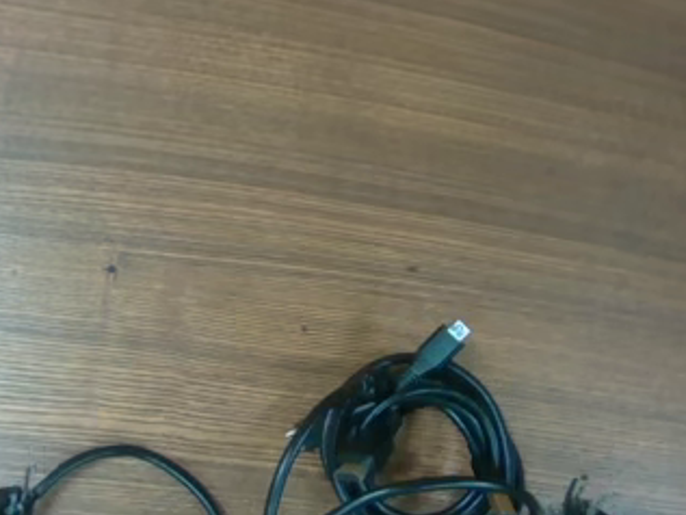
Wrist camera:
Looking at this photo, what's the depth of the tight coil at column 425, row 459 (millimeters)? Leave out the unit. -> 380
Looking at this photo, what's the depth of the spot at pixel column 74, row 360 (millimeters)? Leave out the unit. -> 351
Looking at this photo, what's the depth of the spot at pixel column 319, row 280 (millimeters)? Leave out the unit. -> 394
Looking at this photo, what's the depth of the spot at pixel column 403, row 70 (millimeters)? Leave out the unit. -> 444
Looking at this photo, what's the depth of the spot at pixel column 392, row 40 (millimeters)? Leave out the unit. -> 448
